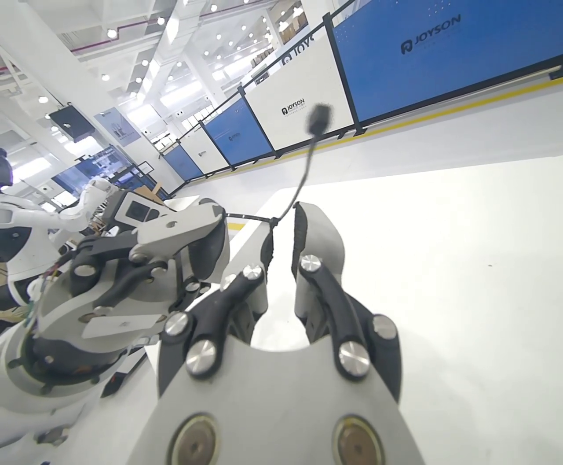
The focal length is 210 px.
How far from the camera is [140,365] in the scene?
145.9cm

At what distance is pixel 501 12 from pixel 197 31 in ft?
20.323

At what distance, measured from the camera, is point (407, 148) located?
5.492 ft

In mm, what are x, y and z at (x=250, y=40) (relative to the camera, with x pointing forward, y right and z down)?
(5503, -967, -5084)

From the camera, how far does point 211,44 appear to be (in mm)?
5185

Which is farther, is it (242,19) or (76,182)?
(242,19)

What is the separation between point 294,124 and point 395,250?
2750 mm

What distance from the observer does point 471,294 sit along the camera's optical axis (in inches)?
9.20

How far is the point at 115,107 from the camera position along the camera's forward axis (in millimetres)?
4259

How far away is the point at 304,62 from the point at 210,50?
4.765 metres

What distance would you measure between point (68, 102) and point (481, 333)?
250.61 inches

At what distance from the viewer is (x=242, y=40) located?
5.442 m

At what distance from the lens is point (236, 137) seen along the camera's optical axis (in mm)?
3343

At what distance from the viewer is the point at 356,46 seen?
182.7 cm

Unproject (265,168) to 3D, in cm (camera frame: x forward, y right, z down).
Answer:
(301.1, -29.2, -81.6)

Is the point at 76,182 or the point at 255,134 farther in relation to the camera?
the point at 76,182

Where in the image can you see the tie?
(304, 175)

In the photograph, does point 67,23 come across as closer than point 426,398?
No
